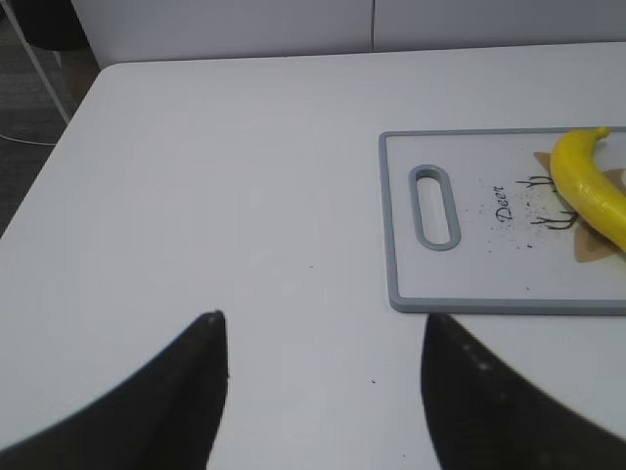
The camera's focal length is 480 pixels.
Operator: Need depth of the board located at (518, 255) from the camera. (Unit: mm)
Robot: 416 millimeters.
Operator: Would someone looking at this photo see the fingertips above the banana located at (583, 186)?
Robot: No.
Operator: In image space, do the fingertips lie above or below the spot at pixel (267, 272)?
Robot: Below.
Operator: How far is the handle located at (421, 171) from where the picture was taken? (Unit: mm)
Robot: 491 millimeters.
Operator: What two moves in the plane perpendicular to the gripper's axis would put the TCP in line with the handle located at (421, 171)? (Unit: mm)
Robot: Right: 103 millimeters, then down: 53 millimeters.
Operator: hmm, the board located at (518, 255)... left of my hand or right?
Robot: Right.
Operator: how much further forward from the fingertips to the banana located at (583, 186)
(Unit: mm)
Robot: 313 millimeters.
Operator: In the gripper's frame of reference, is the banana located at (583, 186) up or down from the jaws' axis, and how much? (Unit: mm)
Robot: Down: 49 millimeters.
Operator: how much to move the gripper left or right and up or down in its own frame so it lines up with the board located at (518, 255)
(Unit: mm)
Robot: Right: 171 millimeters, then down: 101 millimeters.
